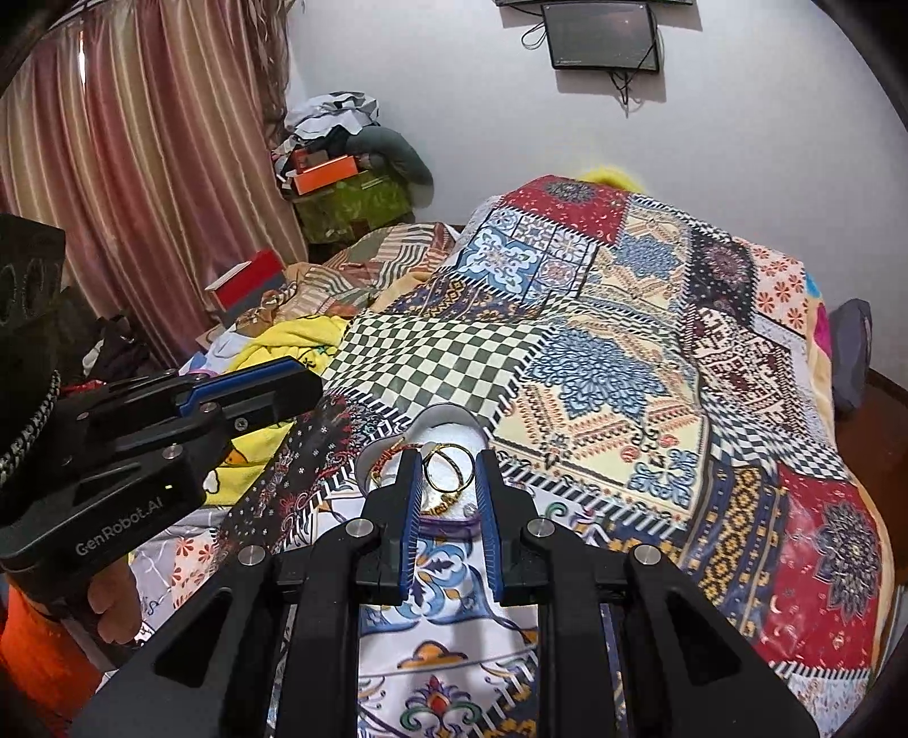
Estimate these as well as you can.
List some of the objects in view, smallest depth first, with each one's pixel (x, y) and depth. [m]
red box: [233, 286]; 1.041 m
orange box: [329, 172]; 1.292 m

